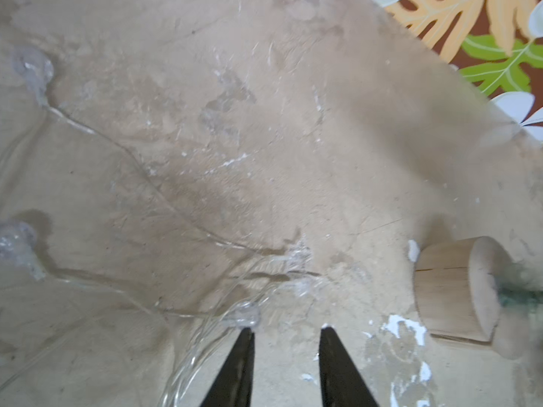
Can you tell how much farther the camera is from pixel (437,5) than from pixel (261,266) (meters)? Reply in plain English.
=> Depth difference is 0.172 m.
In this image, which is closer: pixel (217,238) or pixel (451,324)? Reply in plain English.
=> Pixel (217,238) is nearer the lens.
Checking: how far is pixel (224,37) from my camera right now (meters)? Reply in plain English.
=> The depth is 0.213 m.
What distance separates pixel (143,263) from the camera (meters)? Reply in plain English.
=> Somewhere near 0.147 m.
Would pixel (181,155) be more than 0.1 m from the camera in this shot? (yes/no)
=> yes
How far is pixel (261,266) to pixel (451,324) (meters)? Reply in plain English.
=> Close to 0.167 m.
